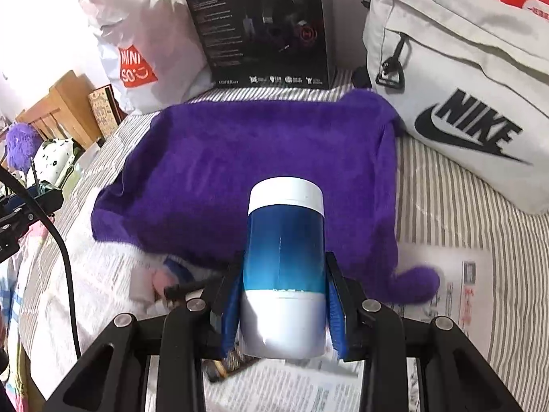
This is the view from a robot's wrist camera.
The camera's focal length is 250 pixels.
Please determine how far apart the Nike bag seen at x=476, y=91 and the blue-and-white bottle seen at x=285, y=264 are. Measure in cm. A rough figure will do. 24 centimetres.
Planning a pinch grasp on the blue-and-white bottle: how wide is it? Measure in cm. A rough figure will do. 3 centimetres.
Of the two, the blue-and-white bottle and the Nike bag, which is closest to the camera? The blue-and-white bottle.
